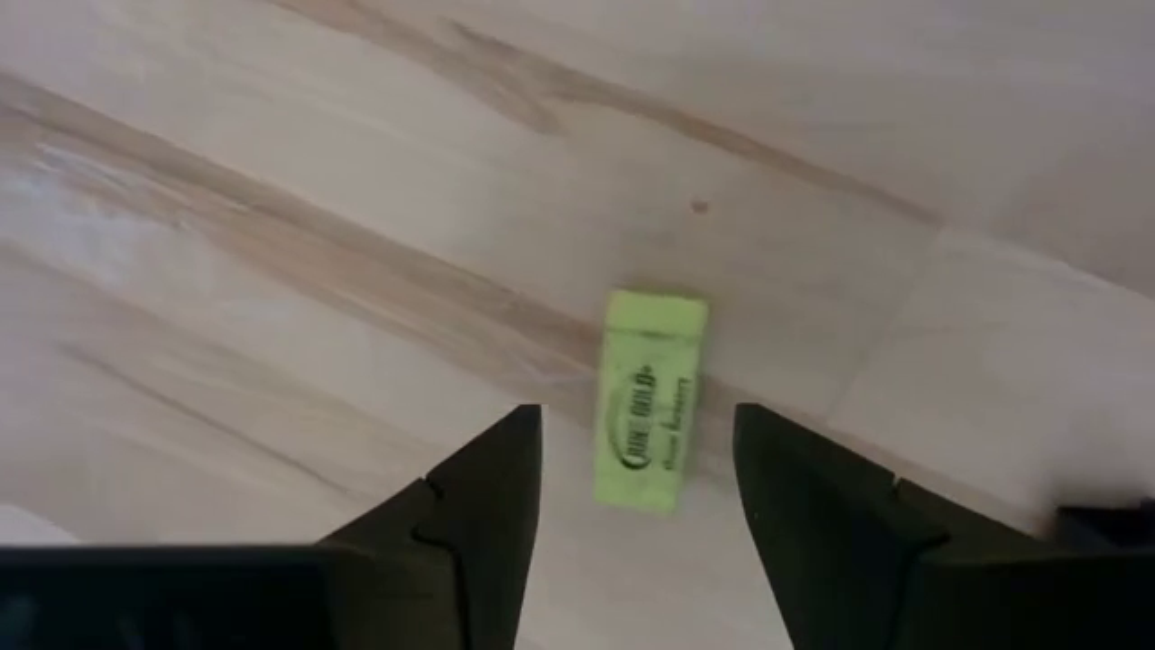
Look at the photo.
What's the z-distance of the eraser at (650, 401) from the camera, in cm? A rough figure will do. The depth is 12 centimeters.
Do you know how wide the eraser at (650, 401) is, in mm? About 21 millimeters across.
